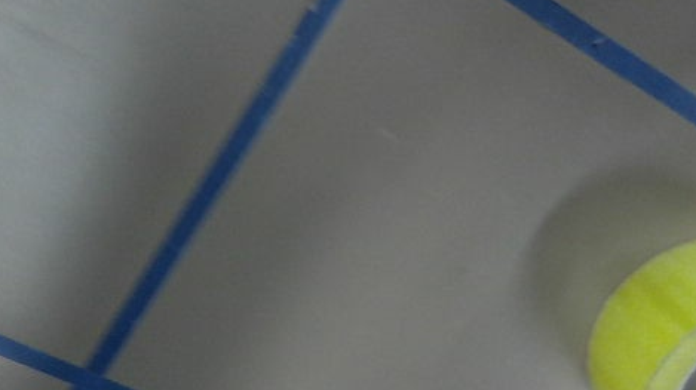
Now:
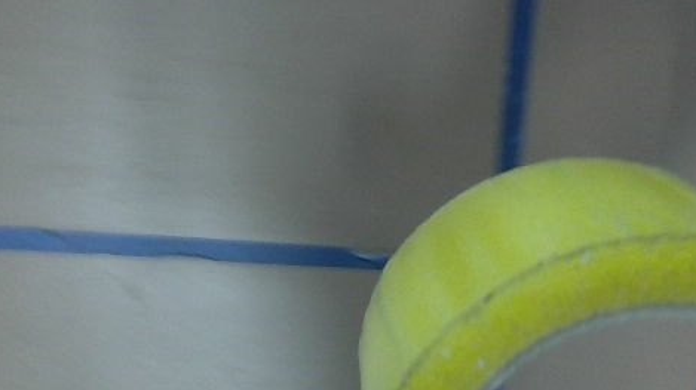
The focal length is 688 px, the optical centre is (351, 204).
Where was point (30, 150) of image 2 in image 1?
out of view
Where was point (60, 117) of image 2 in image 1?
out of view
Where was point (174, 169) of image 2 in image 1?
out of view
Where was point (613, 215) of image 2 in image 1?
moved
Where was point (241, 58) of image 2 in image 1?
out of view
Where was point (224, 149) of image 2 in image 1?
out of view
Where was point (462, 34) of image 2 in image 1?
out of view
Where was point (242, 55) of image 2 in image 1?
out of view
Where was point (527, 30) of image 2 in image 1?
out of view
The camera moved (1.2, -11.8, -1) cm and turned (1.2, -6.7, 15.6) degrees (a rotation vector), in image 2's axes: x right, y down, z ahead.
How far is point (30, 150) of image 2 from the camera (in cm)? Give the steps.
In image 1: out of view, so can't triangulate
Depth ≈ 26.2 cm
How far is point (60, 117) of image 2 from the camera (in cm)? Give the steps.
In image 1: out of view, so can't triangulate
Depth ≈ 25.9 cm
